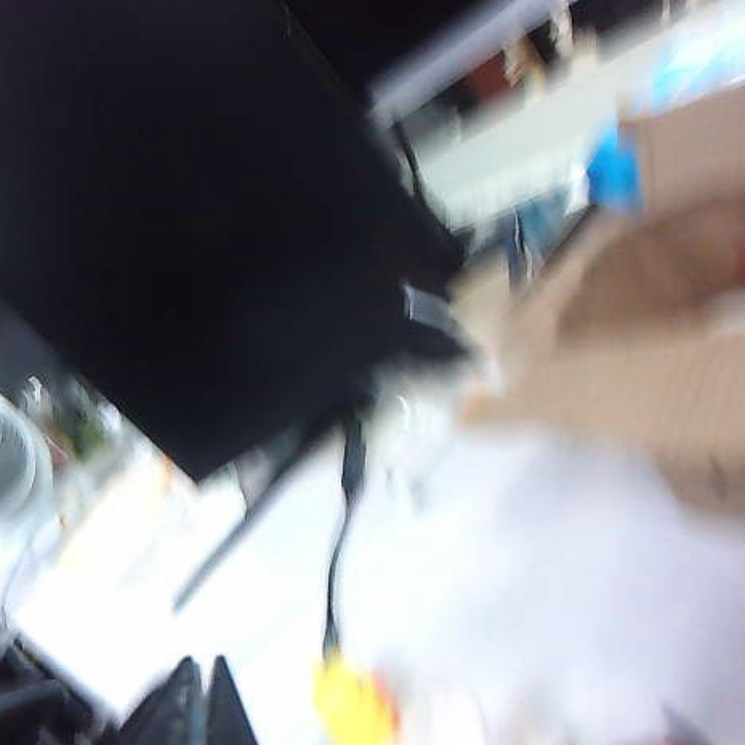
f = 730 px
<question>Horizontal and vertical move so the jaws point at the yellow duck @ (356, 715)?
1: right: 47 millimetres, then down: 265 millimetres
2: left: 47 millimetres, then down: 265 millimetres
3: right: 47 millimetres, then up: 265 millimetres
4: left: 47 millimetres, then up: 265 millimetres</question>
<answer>1</answer>
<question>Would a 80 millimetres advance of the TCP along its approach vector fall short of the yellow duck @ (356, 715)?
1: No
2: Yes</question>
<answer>2</answer>
